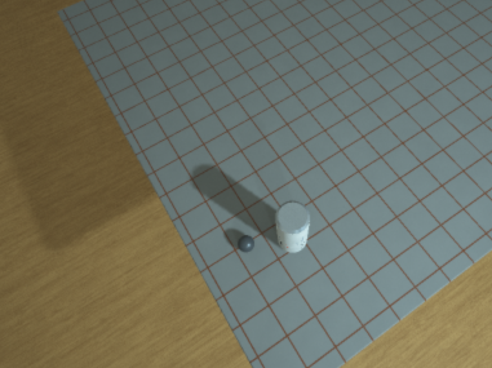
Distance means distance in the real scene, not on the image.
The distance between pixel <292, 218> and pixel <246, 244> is 133 mm.
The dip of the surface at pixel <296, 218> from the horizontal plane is 0°.
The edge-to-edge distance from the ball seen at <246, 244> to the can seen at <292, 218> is 43 mm.
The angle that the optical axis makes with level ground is 66°.
